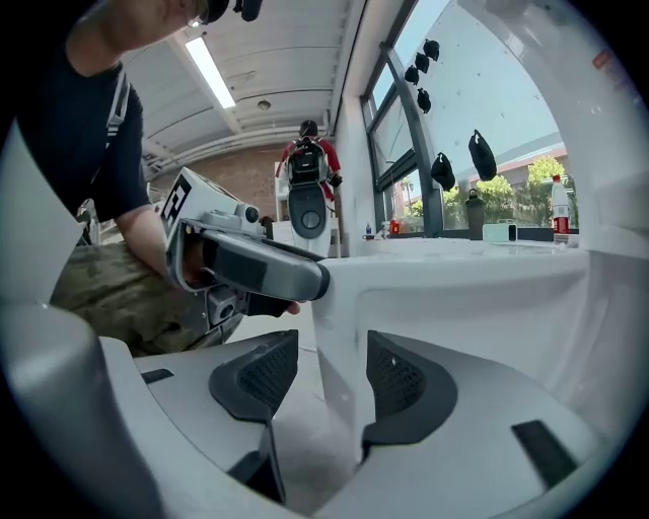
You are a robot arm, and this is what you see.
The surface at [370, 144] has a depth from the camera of 68.1 inches.
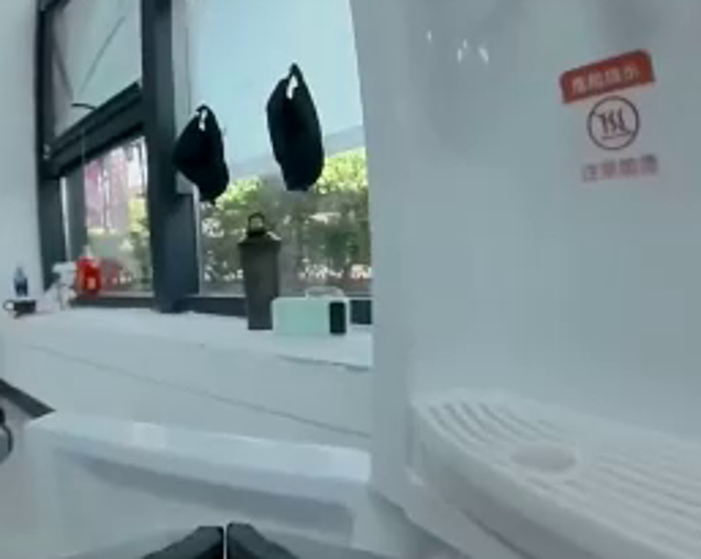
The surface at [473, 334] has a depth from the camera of 6.9 inches.
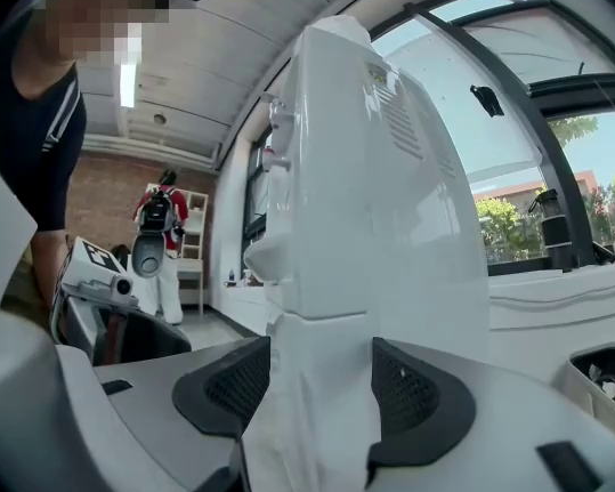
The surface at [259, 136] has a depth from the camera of 94.5 inches.
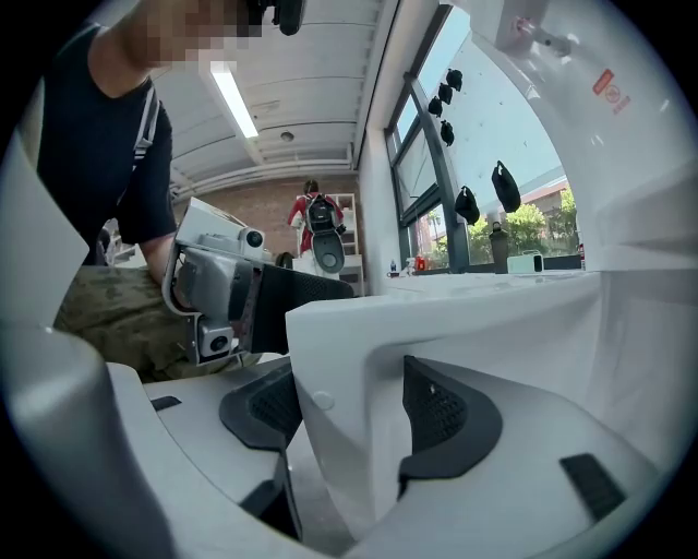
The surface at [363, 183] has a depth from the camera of 100.0 inches.
